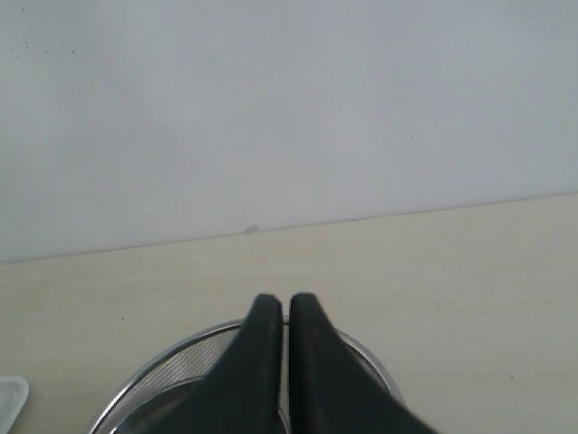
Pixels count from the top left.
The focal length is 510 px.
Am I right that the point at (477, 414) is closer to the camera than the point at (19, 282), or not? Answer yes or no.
yes
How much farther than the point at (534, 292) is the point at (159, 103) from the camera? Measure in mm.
88 millimeters
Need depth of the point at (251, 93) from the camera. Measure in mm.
547 millimeters
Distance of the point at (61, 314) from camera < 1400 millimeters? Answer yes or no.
yes
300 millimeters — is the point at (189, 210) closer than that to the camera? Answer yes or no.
no
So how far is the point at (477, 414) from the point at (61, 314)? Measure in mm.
461 millimeters
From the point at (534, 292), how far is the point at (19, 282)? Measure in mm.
620 millimeters
